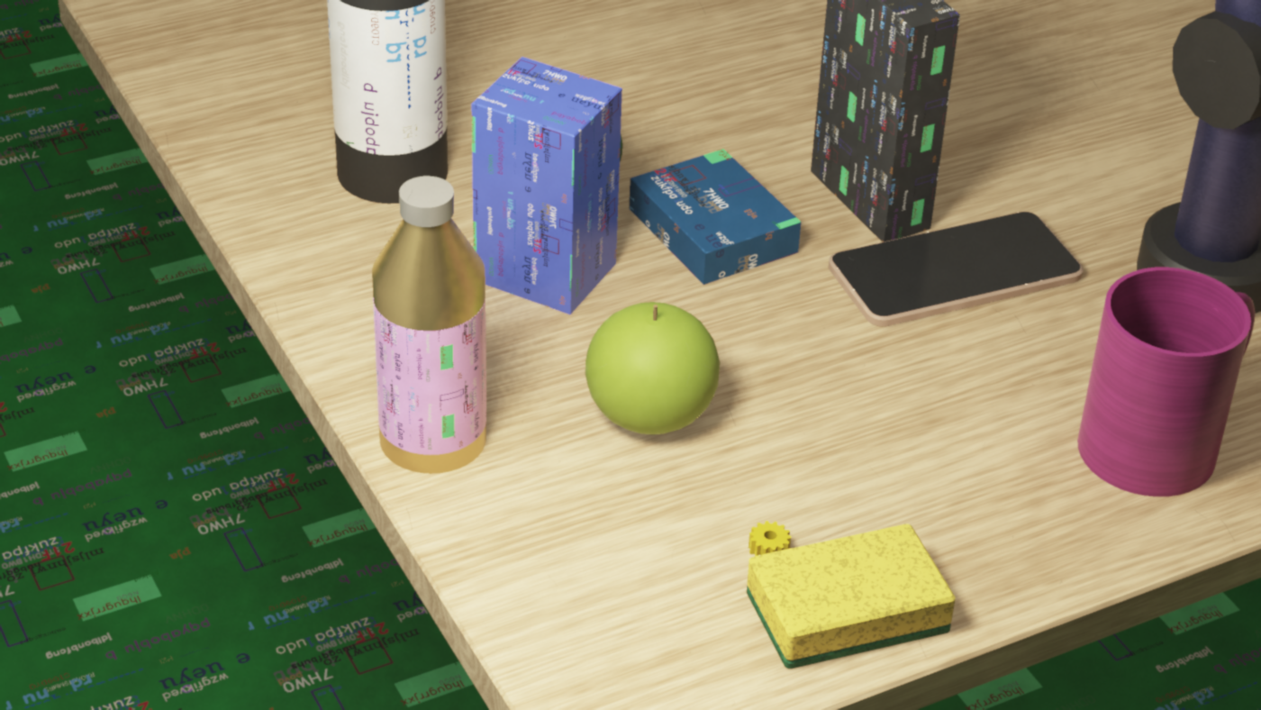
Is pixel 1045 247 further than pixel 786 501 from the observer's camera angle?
Yes

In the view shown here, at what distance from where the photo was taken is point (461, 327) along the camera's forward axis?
1.35 meters

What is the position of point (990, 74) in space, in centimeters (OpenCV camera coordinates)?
(26.5, -20.7, 176.9)

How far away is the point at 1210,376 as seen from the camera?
1.36 metres

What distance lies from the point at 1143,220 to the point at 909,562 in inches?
16.42

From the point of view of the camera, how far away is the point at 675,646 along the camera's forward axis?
1.31 metres

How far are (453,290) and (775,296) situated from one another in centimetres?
29.1

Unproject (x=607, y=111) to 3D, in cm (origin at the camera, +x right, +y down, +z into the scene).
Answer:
(-1.4, -15.0, 147.8)

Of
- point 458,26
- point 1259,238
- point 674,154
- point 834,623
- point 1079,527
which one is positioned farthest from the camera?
point 458,26

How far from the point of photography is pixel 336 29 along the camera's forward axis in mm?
1551

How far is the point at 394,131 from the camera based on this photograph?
5.192ft

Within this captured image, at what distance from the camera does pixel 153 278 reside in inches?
108.34

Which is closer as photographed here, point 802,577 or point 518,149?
point 802,577

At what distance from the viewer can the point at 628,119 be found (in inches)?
67.23

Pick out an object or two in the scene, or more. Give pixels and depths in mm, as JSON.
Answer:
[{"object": "phone", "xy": [954, 268], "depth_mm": 1570}, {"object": "gear", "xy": [768, 539], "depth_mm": 1372}]

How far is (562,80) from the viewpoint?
1491 mm

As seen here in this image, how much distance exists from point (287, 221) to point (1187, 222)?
588mm

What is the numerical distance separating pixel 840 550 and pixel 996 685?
3.349ft
